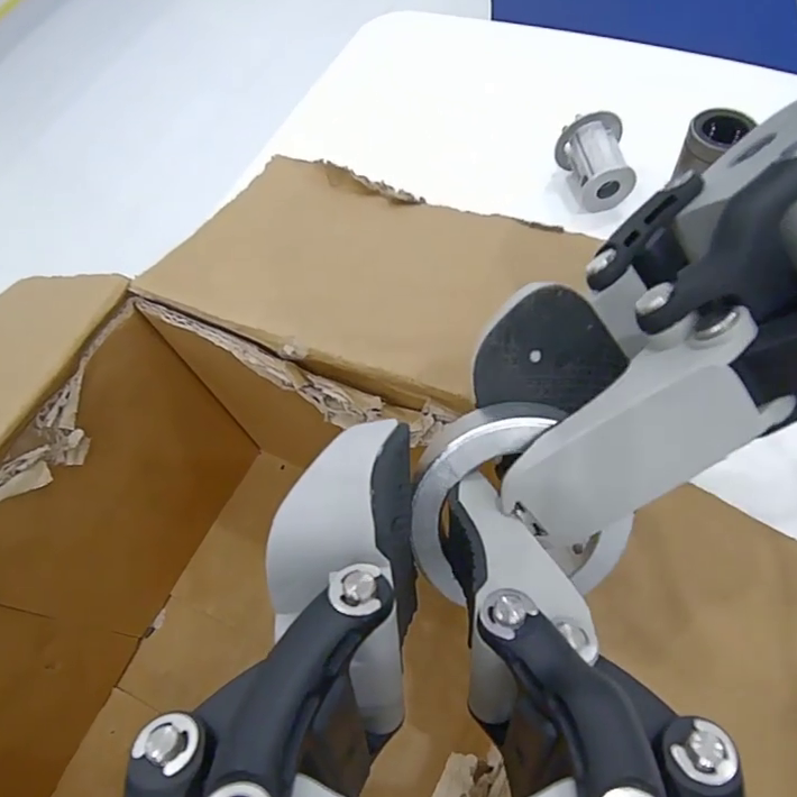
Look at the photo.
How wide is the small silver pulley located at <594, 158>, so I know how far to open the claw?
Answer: 4.5cm
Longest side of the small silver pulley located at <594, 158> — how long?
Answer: 7.7cm
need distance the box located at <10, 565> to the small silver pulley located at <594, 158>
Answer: 47.0cm
